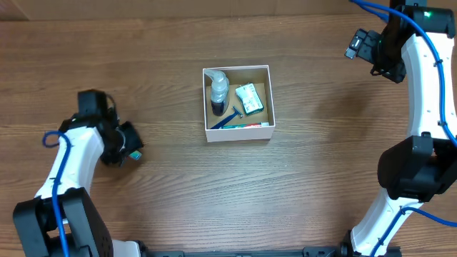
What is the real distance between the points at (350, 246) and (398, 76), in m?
0.389
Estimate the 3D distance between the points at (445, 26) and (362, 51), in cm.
19.9
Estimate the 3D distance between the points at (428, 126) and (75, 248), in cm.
51.9
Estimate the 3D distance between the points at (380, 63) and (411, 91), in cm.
19.4
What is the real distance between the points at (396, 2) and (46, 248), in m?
0.712
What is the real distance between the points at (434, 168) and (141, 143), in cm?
60.1
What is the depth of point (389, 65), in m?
0.708
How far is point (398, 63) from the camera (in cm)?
70.7
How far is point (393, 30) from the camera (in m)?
0.564
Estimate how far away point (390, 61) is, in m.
0.674
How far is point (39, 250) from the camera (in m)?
0.424
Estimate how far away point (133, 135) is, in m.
0.782
